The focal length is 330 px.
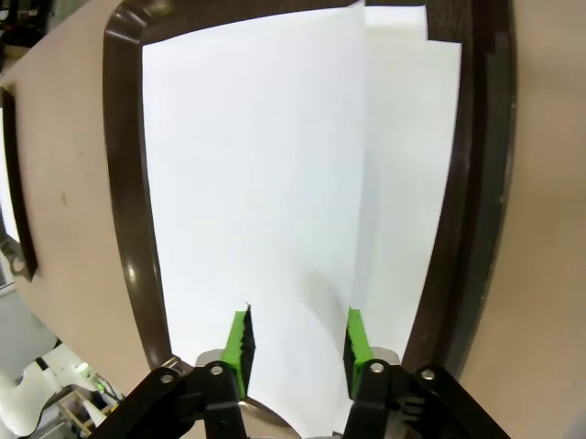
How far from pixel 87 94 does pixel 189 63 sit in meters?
0.17

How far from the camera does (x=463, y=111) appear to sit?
0.447ft

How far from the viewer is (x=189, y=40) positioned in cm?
19.5

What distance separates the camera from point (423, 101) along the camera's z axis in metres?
0.14

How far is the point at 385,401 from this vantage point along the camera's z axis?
0.272ft

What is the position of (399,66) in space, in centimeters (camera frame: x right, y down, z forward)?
(5.2, -8.1, 14.4)

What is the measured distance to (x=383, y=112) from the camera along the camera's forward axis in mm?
156

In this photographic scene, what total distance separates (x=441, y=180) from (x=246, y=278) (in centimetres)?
15.0

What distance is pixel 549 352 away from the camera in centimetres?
14.6

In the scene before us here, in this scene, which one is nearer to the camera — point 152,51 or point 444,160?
point 444,160

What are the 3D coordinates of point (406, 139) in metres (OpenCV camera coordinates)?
(0.056, -0.045, 0.155)

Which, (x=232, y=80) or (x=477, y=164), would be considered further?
(x=232, y=80)

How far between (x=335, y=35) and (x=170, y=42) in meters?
0.13

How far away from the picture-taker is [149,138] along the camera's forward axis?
241 mm

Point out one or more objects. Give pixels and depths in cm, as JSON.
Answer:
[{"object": "sheet", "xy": [266, 202], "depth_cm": 20.8}]

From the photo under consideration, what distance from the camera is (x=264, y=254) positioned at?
22.3 cm

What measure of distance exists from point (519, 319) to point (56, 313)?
74.8 centimetres

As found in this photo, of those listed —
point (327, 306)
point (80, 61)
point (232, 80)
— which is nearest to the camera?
point (232, 80)
